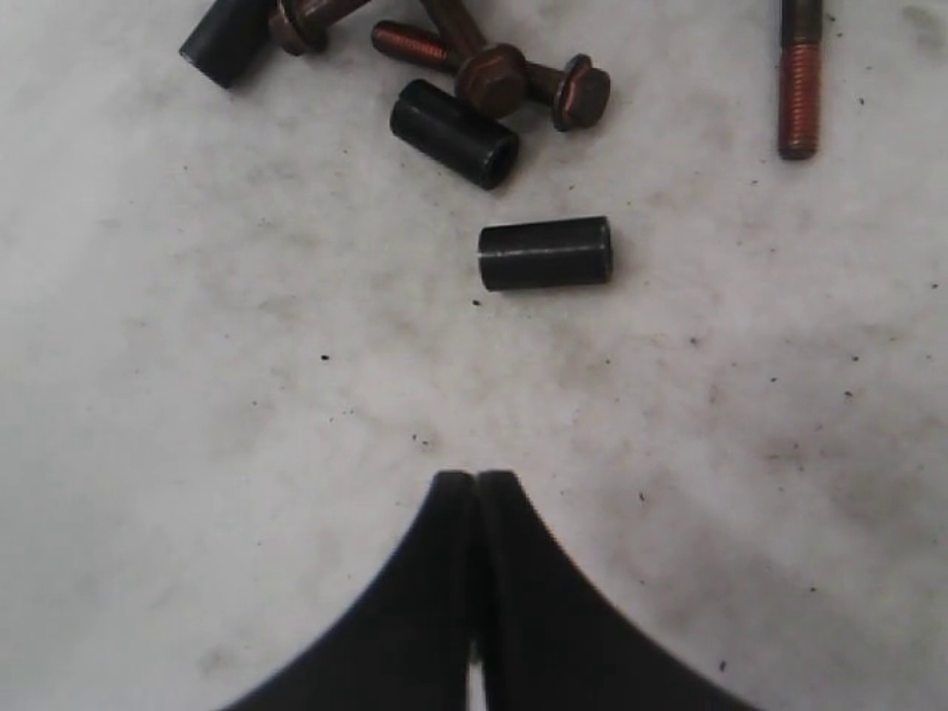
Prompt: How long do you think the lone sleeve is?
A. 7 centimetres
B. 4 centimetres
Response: B

